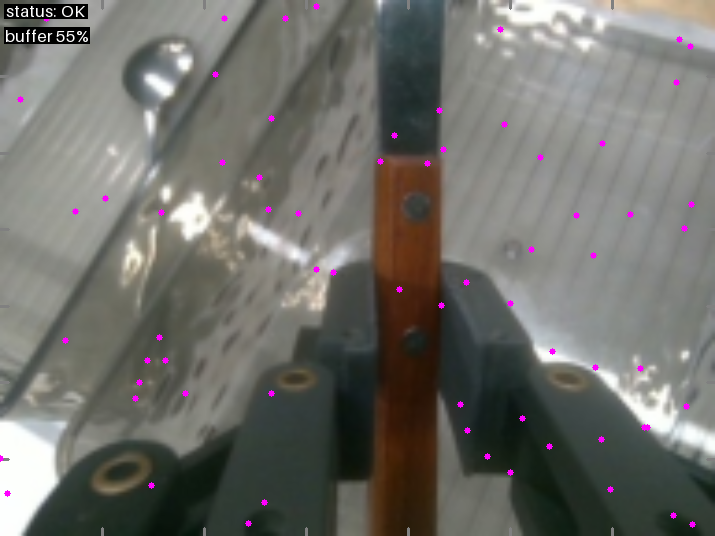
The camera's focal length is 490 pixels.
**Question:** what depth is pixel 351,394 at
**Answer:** ~0.067 m

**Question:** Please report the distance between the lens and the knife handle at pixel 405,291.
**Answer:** ~0.082 m

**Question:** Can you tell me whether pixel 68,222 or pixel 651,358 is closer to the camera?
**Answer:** pixel 651,358

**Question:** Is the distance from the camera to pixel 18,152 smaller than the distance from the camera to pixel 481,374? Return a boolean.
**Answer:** false

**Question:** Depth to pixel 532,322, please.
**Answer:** ~0.187 m

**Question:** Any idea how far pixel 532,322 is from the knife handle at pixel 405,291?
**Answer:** ~0.122 m

